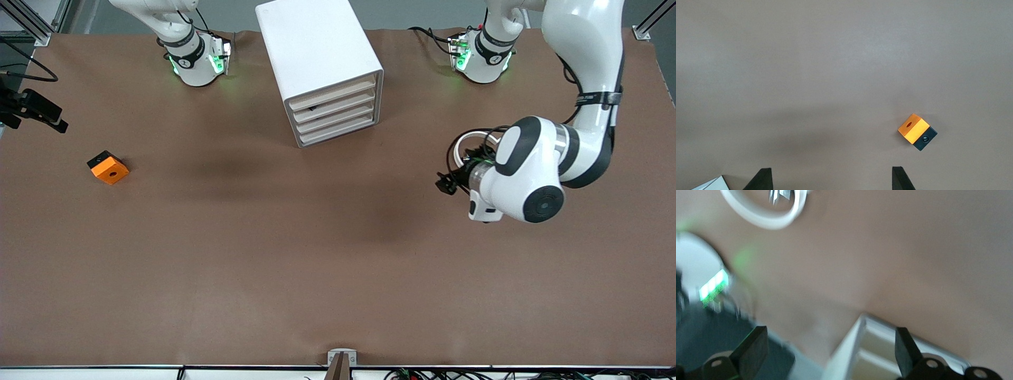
claw alignment to the curved strip near (x=763, y=220) (cm) = left: 13.9, up: 10.9
tool tip to the curved strip near (x=763, y=220) along axis (cm) = 24.5
